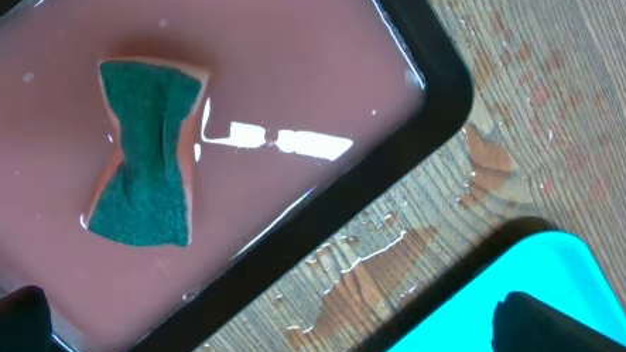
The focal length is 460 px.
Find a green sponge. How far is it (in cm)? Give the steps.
Location: (140, 214)
Edges: (138, 245), (151, 65)
Span in pixels = sqrt((151 - 138)^2 + (245 - 65)^2) = 180 px
Physical span ≈ 8.8 cm
Depth = focal length * physical span / span in pixels = 460 * 8.8 / 180 = 22.5 cm
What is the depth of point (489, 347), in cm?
33.2
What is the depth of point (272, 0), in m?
0.239
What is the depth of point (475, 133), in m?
0.292
